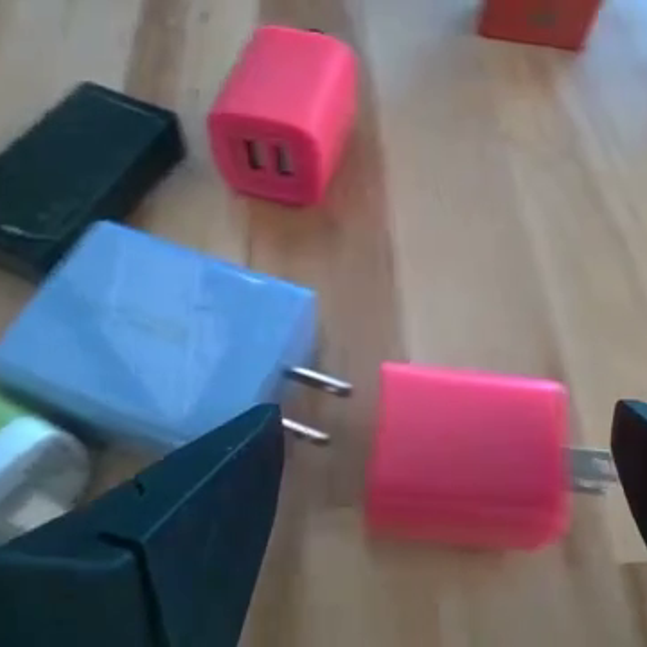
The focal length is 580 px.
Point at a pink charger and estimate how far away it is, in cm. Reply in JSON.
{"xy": [468, 452], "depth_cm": 11.8}
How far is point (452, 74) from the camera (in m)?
0.224
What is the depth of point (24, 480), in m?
0.111
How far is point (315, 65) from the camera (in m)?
0.168
